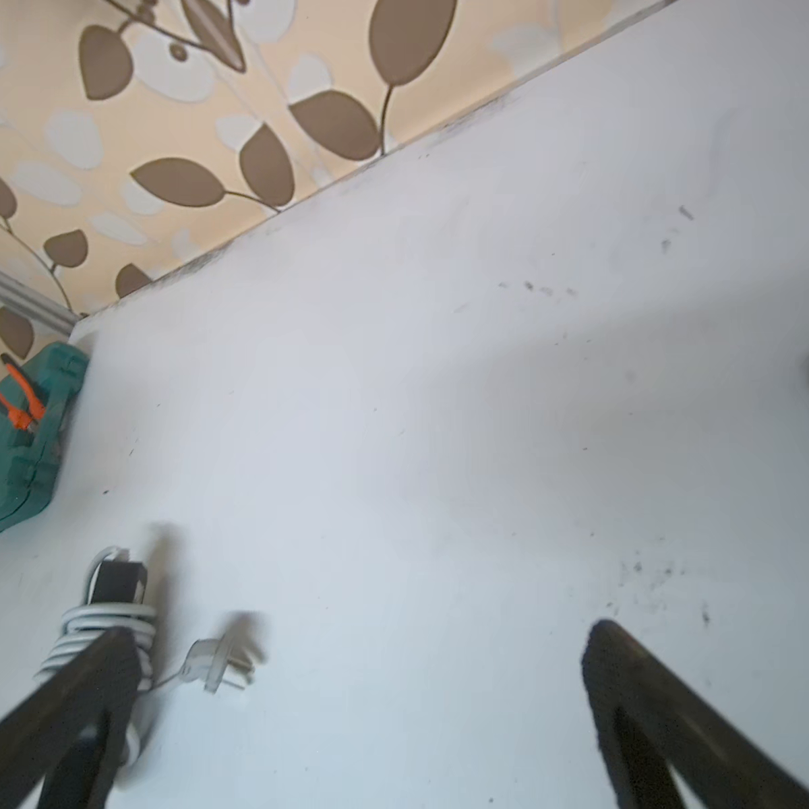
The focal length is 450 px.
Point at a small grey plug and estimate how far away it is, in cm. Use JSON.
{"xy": [209, 661], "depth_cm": 31.8}
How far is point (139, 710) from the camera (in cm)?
36.4
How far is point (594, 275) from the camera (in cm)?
29.7
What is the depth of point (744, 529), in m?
0.206
